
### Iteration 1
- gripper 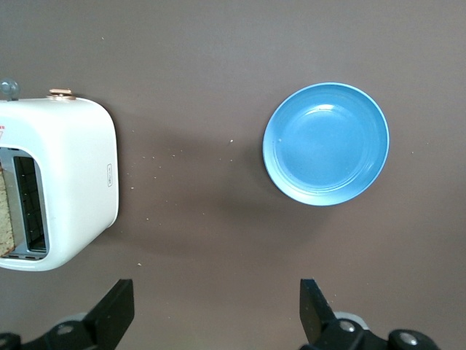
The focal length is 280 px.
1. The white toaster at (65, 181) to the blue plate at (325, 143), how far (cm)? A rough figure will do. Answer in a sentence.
The vector from the white toaster at (65, 181) to the blue plate at (325, 143) has a length of 39 centimetres.

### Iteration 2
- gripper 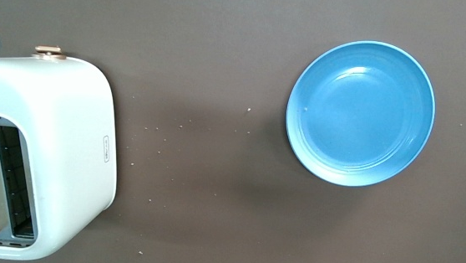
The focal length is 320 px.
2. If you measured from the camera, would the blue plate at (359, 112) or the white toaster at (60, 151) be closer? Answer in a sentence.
Checking the blue plate at (359, 112) against the white toaster at (60, 151), the one with less depth is the white toaster.
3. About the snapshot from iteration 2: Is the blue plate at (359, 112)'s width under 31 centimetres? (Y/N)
Y
